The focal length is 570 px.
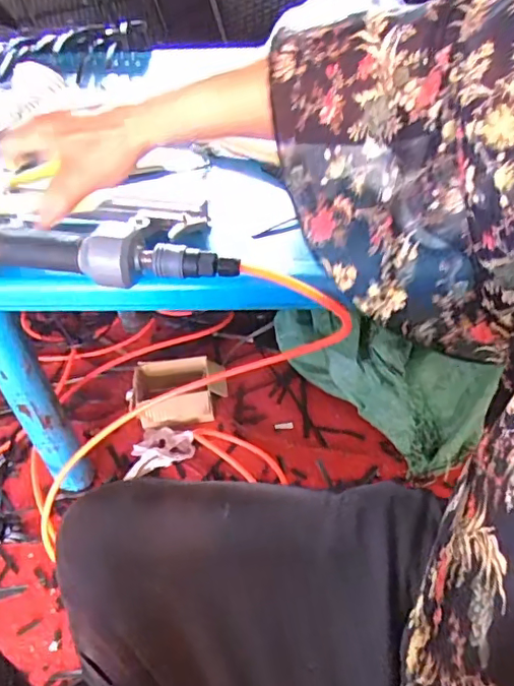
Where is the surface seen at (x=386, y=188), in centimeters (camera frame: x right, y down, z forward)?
(8.1, -9.7, 35.8)

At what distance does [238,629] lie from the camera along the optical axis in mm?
357

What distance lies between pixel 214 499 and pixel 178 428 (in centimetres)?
62.9

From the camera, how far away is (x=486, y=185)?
295 millimetres

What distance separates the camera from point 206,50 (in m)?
0.955

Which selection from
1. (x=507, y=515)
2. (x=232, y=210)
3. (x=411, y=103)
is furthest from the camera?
(x=232, y=210)

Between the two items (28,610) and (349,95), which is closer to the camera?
(349,95)

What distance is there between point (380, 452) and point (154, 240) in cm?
59.4

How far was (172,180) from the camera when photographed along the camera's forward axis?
0.631 metres

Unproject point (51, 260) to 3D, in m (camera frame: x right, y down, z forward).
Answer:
(-0.179, -0.072, 0.497)

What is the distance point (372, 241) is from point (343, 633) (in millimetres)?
250

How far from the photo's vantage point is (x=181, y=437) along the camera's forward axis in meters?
0.996

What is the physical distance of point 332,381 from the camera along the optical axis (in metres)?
1.022

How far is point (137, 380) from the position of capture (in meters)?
1.032

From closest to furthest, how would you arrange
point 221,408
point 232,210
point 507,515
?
point 507,515
point 232,210
point 221,408

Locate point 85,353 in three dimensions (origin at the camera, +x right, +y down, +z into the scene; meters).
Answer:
(-0.357, 0.021, 1.186)

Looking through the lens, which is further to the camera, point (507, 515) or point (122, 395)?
point (122, 395)

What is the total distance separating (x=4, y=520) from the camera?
2.957 ft

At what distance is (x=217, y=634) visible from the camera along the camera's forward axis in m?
0.354

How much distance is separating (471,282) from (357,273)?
8.0 centimetres

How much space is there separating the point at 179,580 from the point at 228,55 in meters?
0.885

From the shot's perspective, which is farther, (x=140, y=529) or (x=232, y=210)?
(x=232, y=210)

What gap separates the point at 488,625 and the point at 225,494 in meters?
0.224
